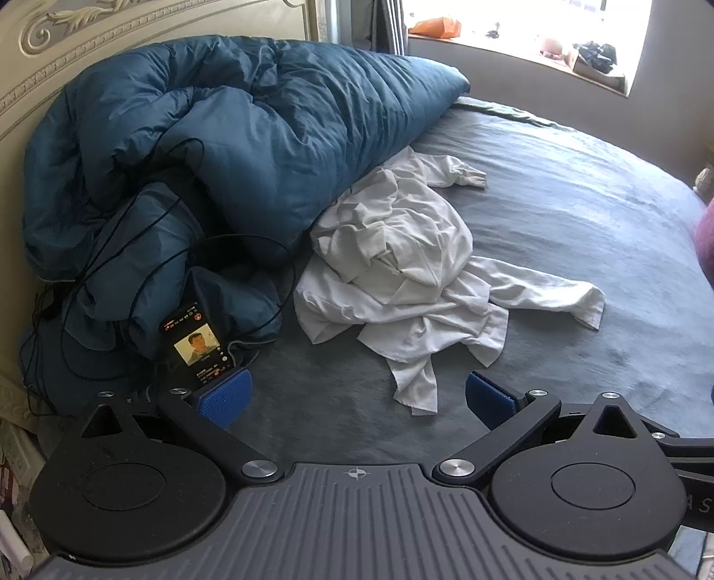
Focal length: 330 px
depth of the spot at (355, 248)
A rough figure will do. 62 cm
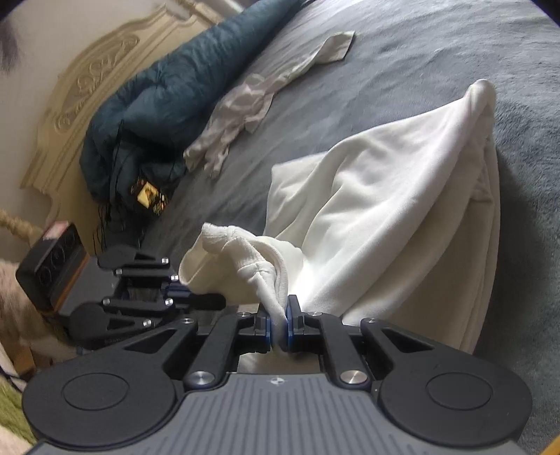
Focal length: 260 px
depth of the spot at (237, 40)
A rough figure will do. 85 cm
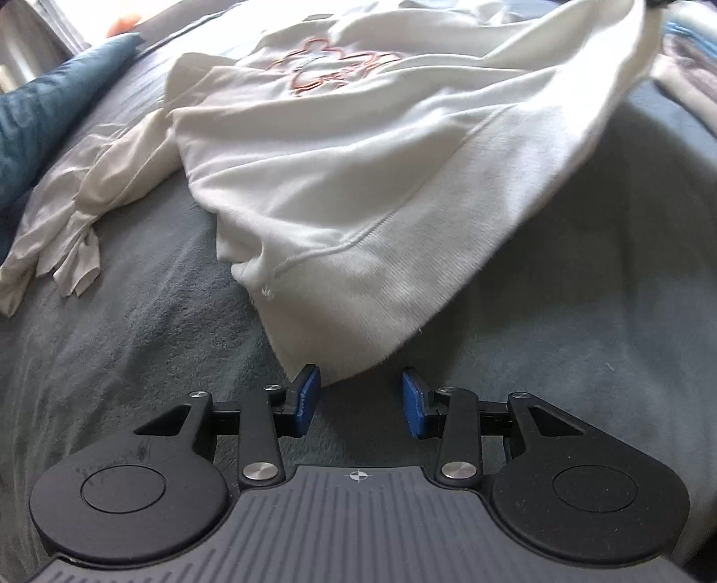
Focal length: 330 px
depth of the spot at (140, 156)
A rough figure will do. 29 cm
